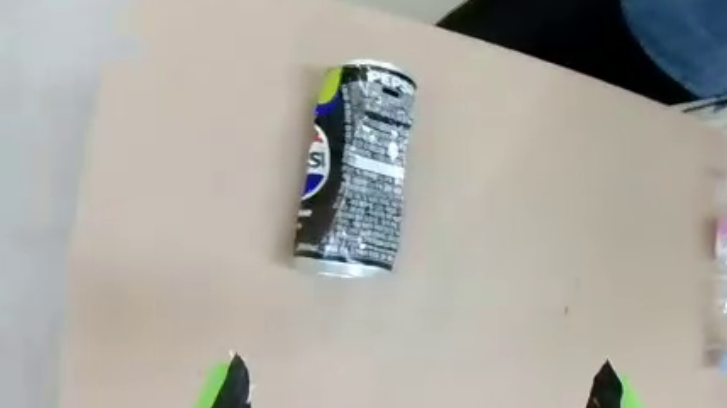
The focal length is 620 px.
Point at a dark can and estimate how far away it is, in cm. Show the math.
Location: (358, 168)
Edges: (342, 275), (369, 60)
Size in pixels = √((369 - 342)² + (275 - 60)²) = 217 px
Actual size ≈ 11.2 cm
Distance from the camera = focal length · actual size / size in pixels = 620 · 11.2 / 217 = 32.0 cm
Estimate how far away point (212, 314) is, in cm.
33.2
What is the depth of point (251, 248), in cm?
34.1
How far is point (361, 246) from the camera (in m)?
0.31
